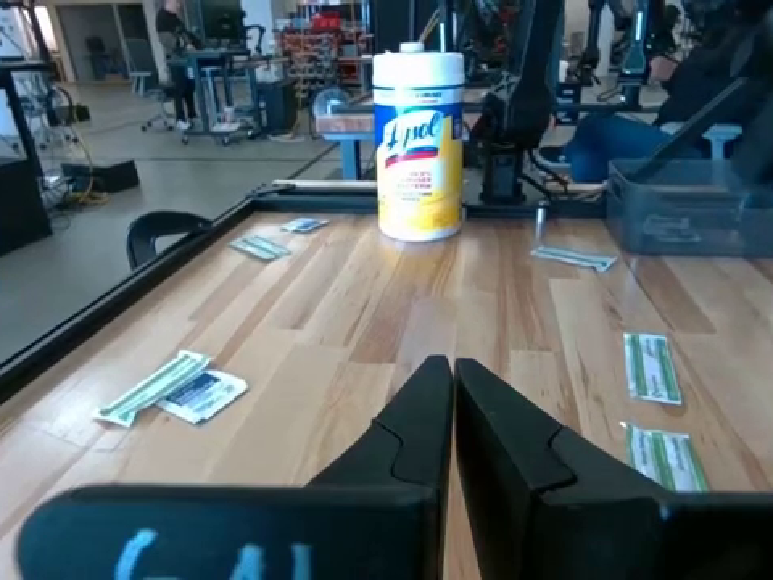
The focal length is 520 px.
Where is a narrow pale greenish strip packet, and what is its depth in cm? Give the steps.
Position in the image: (659, 450)
Edge pixels: (628, 453), (701, 466)
Apparent size = sqrt((701 - 628)**2 + (466 - 453)**2) = 74 px
True size ~ 4.2 cm
Distance = focal length * true size / apparent size = 520 * 4.2 / 74 = 29.5 cm
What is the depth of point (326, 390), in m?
0.38
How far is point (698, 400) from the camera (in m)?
0.36
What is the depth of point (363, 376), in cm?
39.8
